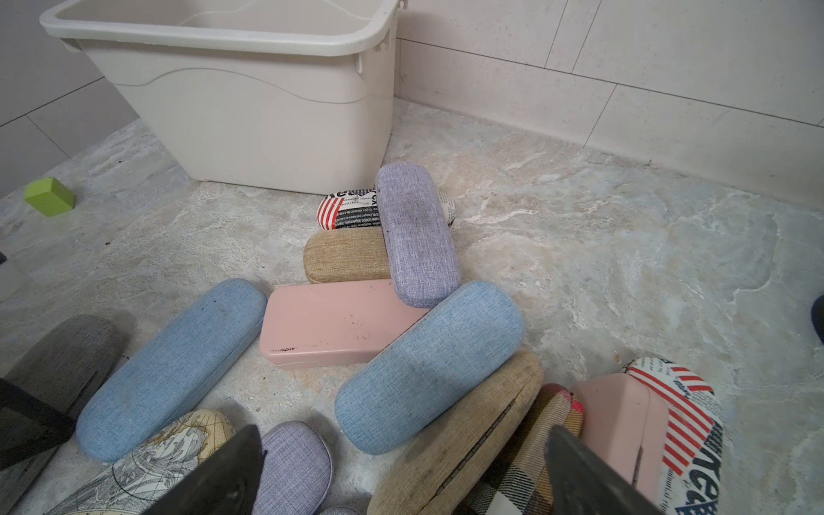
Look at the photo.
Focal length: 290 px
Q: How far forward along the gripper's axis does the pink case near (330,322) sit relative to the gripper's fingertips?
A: 0.153 metres
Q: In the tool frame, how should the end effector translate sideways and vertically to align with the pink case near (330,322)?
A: Left 0.064 metres / down 0.067 metres
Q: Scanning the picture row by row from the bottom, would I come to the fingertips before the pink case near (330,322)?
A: Yes
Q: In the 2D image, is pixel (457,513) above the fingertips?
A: No
